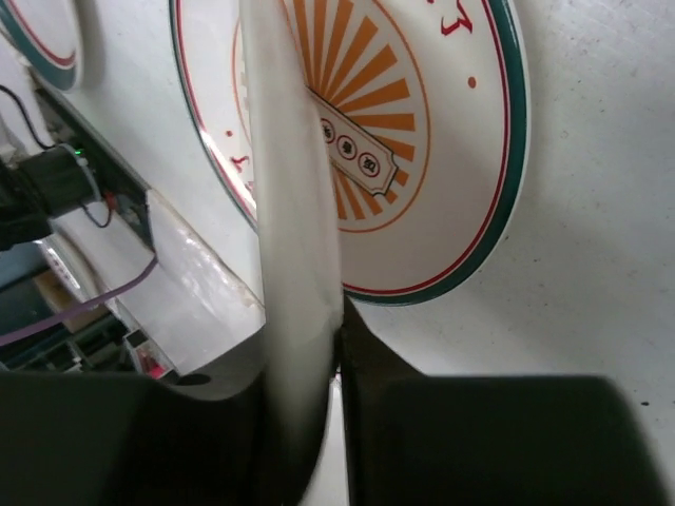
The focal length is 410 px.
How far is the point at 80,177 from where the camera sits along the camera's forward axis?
0.410 metres

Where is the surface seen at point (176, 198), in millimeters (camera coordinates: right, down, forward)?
(-136, -51, 346)

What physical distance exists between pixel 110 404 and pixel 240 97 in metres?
0.198

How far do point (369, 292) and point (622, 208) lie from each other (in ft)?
0.367

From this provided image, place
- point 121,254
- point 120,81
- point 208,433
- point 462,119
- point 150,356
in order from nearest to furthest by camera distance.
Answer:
point 208,433 < point 462,119 < point 120,81 < point 121,254 < point 150,356

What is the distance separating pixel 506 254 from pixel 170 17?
0.608 feet

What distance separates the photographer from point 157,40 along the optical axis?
24.2cm

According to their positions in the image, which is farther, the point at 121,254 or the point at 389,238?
the point at 121,254

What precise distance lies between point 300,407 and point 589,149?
4.30 inches

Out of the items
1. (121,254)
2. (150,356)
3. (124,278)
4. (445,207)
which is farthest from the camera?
(150,356)

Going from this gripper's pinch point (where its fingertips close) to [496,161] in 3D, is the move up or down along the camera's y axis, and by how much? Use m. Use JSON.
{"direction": "up", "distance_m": 0.048}

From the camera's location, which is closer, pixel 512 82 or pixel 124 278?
pixel 512 82

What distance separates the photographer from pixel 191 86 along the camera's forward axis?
0.214 metres

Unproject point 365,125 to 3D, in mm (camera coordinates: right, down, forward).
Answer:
(11, -53, 163)

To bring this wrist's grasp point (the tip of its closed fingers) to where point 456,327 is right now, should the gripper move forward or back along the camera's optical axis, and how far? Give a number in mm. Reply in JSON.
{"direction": "forward", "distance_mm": 49}

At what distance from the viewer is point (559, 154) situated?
127 mm

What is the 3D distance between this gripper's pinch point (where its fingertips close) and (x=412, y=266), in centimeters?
5.1

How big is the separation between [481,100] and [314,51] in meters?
0.072

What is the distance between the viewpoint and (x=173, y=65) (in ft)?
0.799

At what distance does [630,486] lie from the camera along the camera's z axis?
29mm

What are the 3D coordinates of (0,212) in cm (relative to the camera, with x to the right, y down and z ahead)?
(-29.0, -4.0, 35.1)

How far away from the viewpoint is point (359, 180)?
18.1 centimetres

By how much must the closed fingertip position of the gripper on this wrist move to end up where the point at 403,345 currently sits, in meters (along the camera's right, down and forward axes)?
(0.044, 0.032, 0.086)

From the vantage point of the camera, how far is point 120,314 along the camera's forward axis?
887mm

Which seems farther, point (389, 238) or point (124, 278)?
point (124, 278)

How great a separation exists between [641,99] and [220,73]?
17.4 centimetres

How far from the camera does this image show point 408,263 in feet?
0.592
